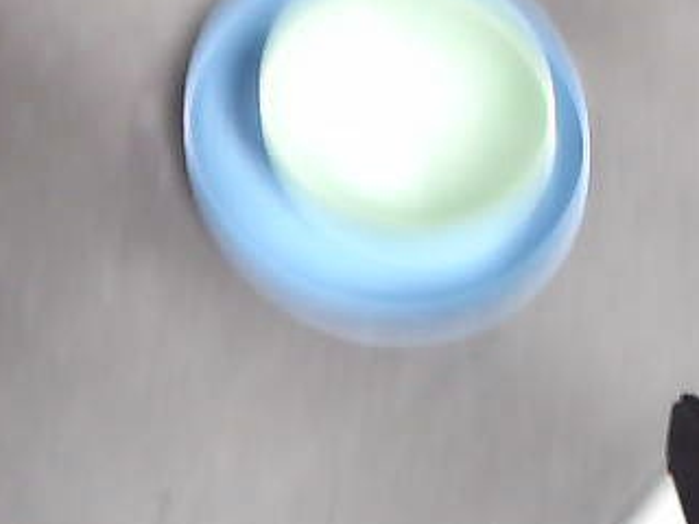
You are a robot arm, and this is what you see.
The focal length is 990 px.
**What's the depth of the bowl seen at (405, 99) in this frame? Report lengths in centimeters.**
Relative to the camera, the bowl seen at (405, 99) sits at a depth of 50.4 cm.

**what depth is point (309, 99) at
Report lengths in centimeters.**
Point (309, 99) has a depth from the camera of 49.1 cm.

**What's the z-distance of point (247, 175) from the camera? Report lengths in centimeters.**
The camera is separated from point (247, 175) by 47.3 cm.

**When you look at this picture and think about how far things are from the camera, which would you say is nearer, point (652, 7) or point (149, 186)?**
From the camera's viewpoint, the closer of point (652, 7) and point (149, 186) is point (149, 186).

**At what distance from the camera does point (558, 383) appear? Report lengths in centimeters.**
From the lens, point (558, 383) is about 49.0 cm away.

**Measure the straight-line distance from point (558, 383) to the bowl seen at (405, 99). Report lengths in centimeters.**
A straight line from point (558, 383) to the bowl seen at (405, 99) would be 15.9 cm long.

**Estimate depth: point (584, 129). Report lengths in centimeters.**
Relative to the camera, point (584, 129) sits at a depth of 49.4 cm.

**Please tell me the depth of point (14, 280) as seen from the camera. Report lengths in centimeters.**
In camera coordinates, point (14, 280) has a depth of 44.9 cm.

